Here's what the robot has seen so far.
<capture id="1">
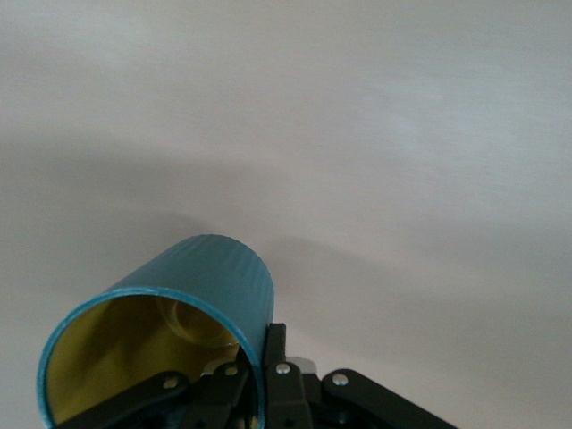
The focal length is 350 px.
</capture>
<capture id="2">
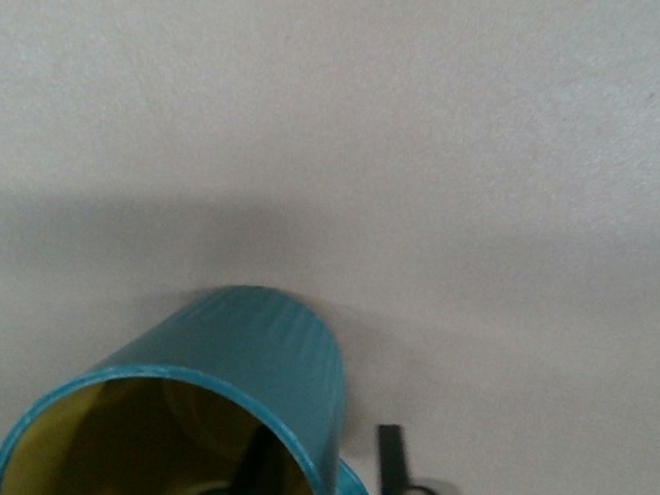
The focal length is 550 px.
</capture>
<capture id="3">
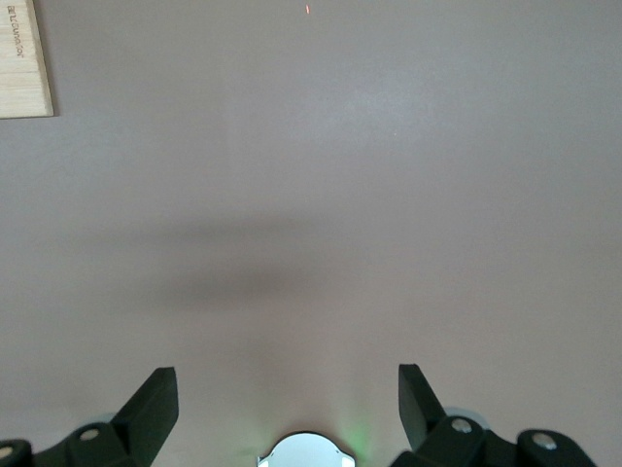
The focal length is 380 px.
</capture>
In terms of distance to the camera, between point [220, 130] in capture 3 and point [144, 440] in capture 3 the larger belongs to point [220, 130] in capture 3.
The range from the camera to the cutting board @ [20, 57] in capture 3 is 22.8 in.
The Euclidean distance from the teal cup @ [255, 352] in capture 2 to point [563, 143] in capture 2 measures 5.4 in.
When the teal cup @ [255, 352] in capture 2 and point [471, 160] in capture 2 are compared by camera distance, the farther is point [471, 160] in capture 2.
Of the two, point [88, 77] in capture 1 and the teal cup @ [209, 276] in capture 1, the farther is point [88, 77] in capture 1.
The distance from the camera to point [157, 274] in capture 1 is 5.2 in.
